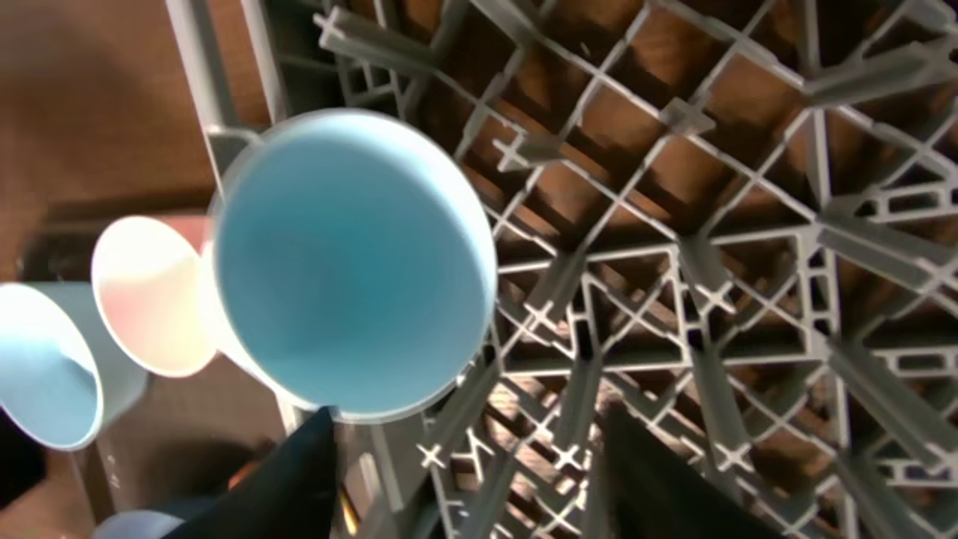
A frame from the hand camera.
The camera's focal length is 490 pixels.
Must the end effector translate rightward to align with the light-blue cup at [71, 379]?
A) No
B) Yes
A) No
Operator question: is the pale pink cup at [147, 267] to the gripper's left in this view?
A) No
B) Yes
B) Yes
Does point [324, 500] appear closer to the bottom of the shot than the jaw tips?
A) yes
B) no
A) yes
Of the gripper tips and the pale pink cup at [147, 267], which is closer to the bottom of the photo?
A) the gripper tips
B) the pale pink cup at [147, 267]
A) the gripper tips
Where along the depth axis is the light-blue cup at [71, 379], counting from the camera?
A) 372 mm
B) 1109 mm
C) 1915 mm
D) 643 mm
A) 372 mm
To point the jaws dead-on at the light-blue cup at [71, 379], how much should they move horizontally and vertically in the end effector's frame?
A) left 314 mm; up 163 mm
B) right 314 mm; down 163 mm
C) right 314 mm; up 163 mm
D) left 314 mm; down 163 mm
D) left 314 mm; down 163 mm
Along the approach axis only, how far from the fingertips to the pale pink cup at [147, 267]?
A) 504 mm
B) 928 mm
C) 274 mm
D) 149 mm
D) 149 mm
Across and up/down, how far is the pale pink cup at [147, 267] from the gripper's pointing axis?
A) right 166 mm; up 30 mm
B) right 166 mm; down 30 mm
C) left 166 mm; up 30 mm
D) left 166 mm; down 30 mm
D) left 166 mm; down 30 mm
